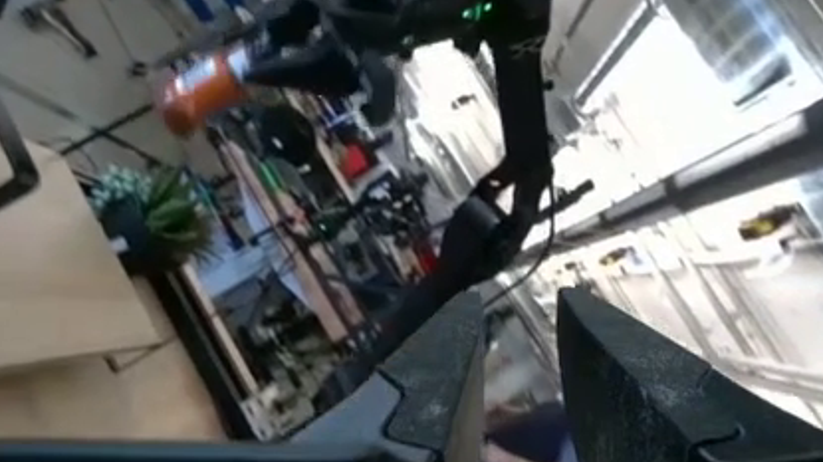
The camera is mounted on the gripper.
State the lateral offset of the wooden board seen at <14, 300> with respect to the gripper tips.
280 mm left, more or less.
Question for the scene: gripper goes 510 mm ahead in its facing direction — is the wooden board seen at <14, 300> still beyond it? Return a boolean.
False
